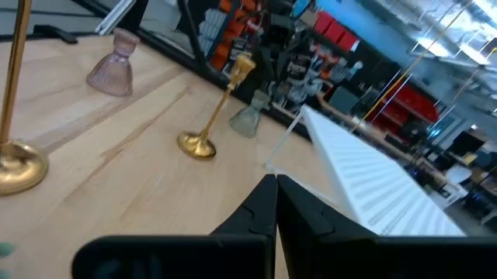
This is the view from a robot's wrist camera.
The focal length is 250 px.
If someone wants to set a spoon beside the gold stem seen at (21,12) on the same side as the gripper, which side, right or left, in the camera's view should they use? Right.
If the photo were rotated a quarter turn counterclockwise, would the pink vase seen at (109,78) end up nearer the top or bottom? Bottom.
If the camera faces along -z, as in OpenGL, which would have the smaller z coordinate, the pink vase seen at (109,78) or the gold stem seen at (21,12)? The pink vase.
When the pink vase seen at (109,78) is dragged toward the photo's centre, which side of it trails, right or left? Left.
